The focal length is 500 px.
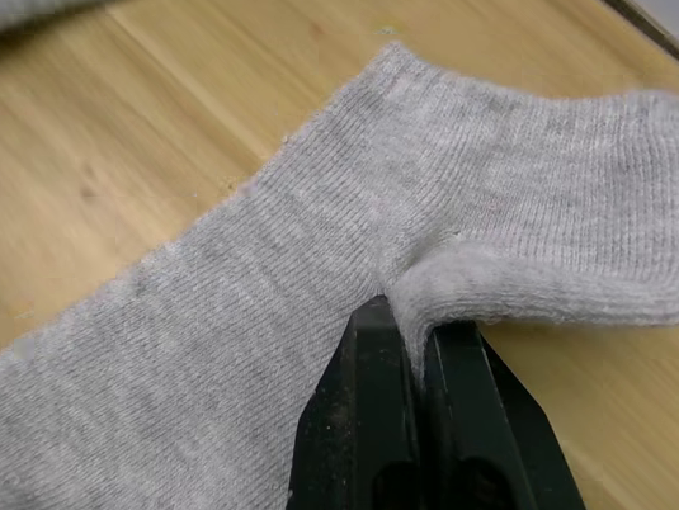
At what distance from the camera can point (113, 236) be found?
0.379 feet

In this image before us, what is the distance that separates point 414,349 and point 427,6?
0.11 meters

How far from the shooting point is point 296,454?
2.50 inches

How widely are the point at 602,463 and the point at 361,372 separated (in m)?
0.07

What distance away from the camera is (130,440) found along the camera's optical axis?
91 millimetres

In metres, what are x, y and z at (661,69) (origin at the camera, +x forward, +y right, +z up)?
(0.138, 0.091, 0.053)

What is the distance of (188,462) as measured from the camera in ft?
0.29

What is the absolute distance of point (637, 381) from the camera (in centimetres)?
11.1

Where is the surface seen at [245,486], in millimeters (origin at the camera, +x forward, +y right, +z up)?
(87, -16, -40)

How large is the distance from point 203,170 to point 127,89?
0.103ft

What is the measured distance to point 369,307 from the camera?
8.3 centimetres

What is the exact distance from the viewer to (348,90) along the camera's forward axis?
126mm

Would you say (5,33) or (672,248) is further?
(5,33)

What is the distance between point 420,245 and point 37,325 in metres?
0.08

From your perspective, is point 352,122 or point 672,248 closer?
point 672,248

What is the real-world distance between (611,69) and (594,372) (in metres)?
0.09

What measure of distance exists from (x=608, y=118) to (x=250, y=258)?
0.08 m

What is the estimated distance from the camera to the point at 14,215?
11.7 centimetres

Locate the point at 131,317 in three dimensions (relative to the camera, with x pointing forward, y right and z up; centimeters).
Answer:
(10.0, -4.1, -1.2)

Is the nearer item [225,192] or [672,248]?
[672,248]

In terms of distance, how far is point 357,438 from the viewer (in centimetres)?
6.0
